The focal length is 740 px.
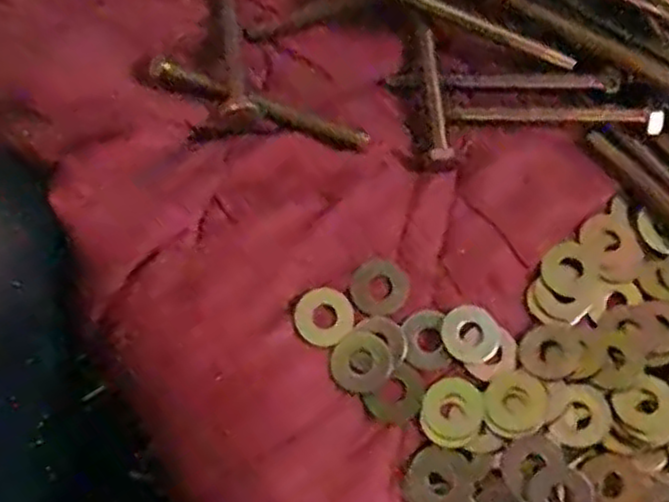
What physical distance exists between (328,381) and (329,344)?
0.049 ft

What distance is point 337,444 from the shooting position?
0.297 metres

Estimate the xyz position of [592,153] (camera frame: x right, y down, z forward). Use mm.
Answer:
(117, -44, 333)

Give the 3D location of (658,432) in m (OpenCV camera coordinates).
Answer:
(0.126, 0.071, 0.286)

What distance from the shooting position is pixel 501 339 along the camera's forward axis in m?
0.306

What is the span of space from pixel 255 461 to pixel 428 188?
135 mm

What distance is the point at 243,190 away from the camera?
322 millimetres

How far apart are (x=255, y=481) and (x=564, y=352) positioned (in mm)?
134

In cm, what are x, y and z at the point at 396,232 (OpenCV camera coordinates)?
(2.7, -0.8, 31.8)

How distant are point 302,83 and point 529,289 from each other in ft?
0.440

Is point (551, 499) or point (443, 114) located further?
point (443, 114)

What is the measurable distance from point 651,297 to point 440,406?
4.00 inches

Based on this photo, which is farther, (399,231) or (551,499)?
(399,231)

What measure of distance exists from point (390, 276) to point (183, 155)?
0.347 feet

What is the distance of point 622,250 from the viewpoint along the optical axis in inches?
12.53

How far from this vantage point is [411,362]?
0.305m

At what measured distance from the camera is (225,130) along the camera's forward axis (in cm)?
32.9

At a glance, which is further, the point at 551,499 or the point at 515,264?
the point at 515,264

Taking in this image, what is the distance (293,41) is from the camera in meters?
0.341

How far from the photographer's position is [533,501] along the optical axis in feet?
0.938

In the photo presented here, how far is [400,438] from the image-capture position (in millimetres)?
298
